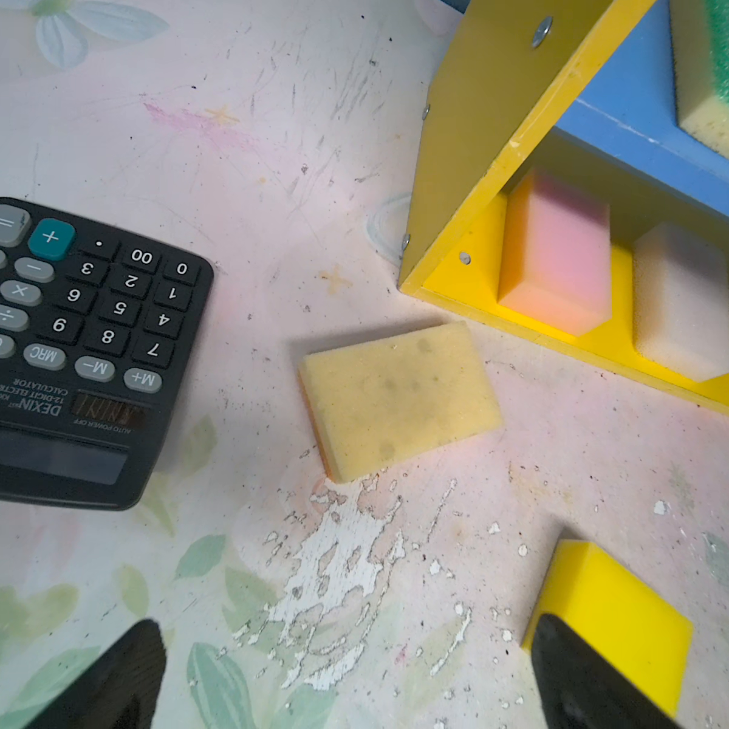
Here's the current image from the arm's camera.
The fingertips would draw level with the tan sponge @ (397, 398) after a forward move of 15.7 centimeters.
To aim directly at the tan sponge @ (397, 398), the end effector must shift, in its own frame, down.
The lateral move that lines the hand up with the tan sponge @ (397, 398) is 3.5 centimeters to the right.
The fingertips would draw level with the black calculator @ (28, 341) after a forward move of 12.4 centimeters.
